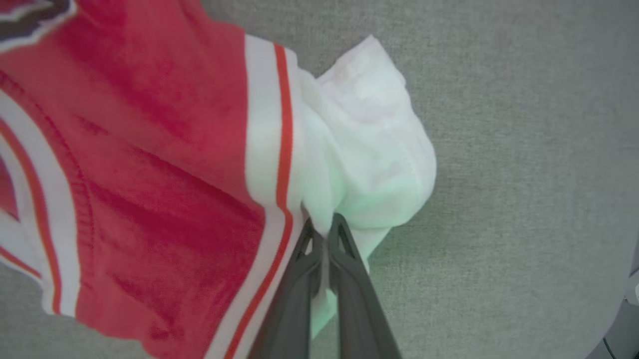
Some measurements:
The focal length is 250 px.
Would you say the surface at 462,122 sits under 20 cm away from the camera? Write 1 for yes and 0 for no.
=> 1
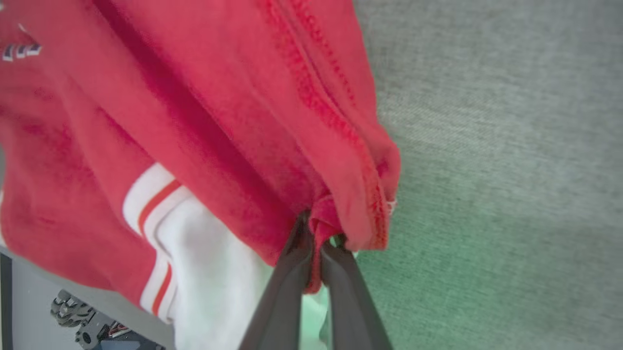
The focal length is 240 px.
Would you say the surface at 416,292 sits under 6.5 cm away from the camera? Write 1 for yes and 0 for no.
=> 0
